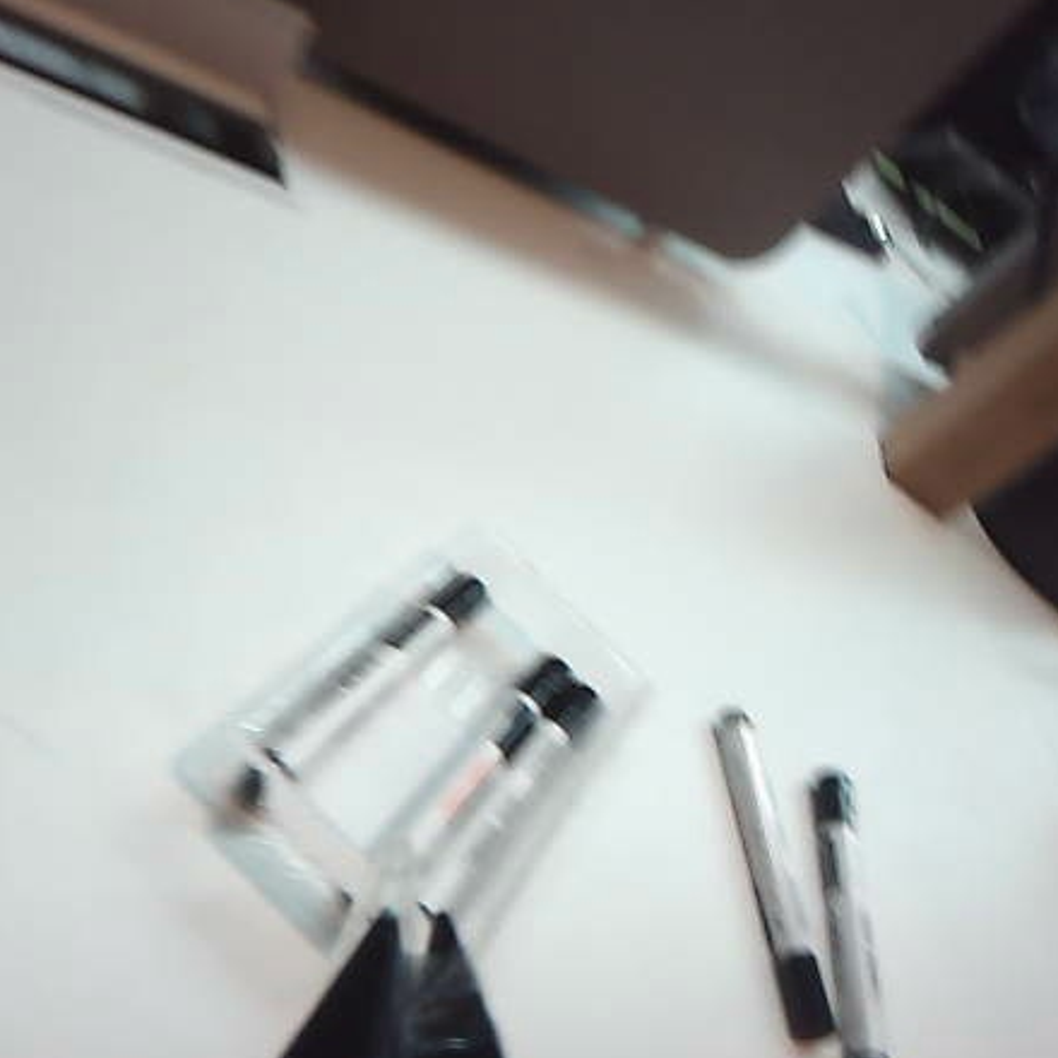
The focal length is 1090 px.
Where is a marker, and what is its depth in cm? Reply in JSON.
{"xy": [809, 1015], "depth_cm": 40.9}
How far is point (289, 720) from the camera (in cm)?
35.3
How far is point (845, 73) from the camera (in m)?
0.74
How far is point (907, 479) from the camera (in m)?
0.83
